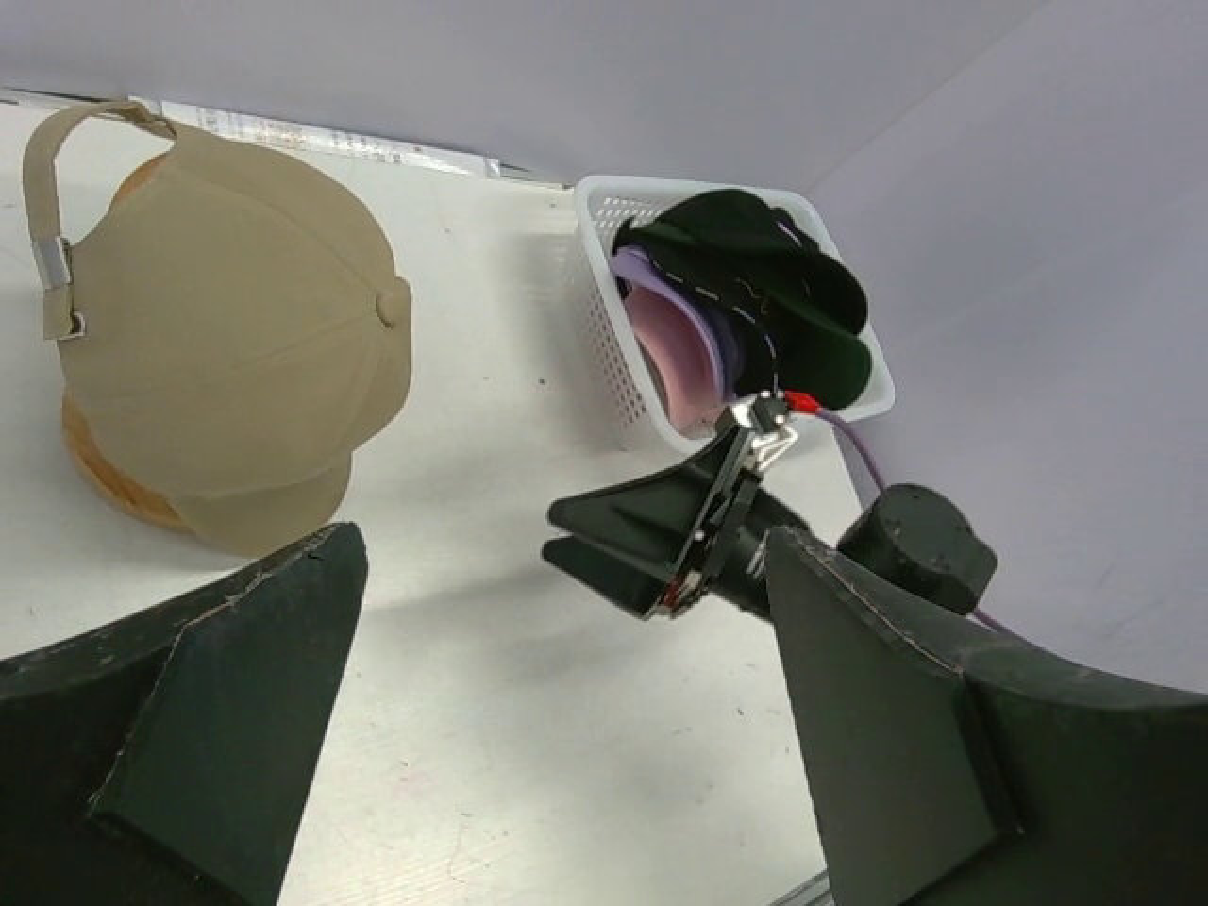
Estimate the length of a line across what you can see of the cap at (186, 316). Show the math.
Physical size ≈ 16.4 cm
Edge pixels: (100, 451), (290, 156)
Size in pixels = √((290 - 100)² + (451 - 156)²) = 351 px
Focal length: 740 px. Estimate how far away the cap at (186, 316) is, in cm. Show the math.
Depth = focal length · physical size / size in pixels = 740 · 16.4 / 351 = 34.6 cm
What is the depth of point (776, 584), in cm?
14.5
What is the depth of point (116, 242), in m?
0.307
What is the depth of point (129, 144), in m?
0.550
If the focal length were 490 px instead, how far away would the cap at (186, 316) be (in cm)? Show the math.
Depth = focal length · physical size / size in pixels = 490 · 16.4 / 351 = 22.9 cm
